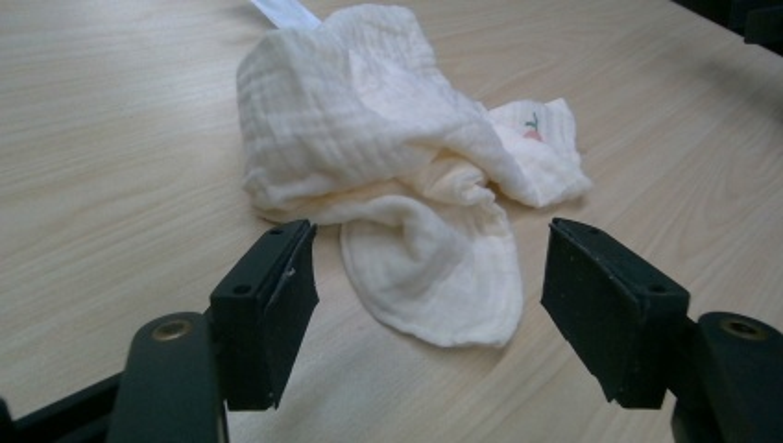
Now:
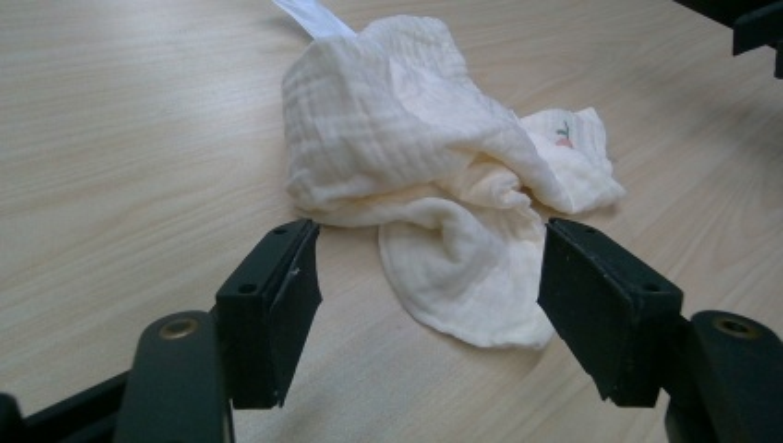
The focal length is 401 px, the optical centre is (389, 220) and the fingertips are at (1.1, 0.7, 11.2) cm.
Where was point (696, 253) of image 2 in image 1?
[662, 244]
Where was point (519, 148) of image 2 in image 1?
[482, 143]
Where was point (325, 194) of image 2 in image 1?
[282, 193]
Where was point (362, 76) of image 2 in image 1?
[317, 71]
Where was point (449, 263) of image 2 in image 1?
[410, 261]
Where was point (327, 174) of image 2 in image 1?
[283, 173]
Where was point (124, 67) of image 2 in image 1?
[75, 58]
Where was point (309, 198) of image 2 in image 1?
[265, 197]
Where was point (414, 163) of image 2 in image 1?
[372, 160]
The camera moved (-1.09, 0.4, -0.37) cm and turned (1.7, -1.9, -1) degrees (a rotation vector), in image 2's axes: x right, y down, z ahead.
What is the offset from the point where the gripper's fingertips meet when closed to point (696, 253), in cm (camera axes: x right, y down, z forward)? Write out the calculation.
Match in image 1: (662, 244)
Lens distortion: small, but the parallax is too slight for a reliable depth
Depth ≈ 20.9 cm
Right of the camera ≈ 16.2 cm
Down from the camera ≈ 1.7 cm
Offset = (right, down, depth) - fingertips = (16.2, 1.7, 20.9) - (1.1, 0.7, 11.2) = (15.1, 1.0, 9.7) cm
Would closing now pinch that exact spot? no
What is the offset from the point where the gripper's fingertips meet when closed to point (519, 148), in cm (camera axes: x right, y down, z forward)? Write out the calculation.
Match in image 1: (482, 143)
Lens distortion: small
With the camera's turn undone = (482, 143) rotated by (-1.7, 1.9, 1) degrees = (497, 156)
Disparity in x = 497 - 519 = -22 px
Pixels from centre = 497 - 389 = 108 px
Depth = (focal length · move right - pixels from centre · move ahead) / disparity = (401 · (-1.09) - 108 · (-0.37)) / (-22) = (-437.09 - (-39.96)) / (-22) = -397.13 / (-22) = 18.1 cm
Right of the camera = (x - centre x) · depth / focal length = (519 - 389) · 18.1 / 401 = 5.9 cm
Down from the camera = (y - centre y) · depth / focal length = (148 - 220) · 18.1 / 401 = -3.2 cm
Offset = (right, down, depth) - fingertips = (5.9, -3.2, 18.1) - (1.1, 0.7, 11.2) = (4.8, -3.9, 6.9) cm
Would closing now pinch that exact spot? no
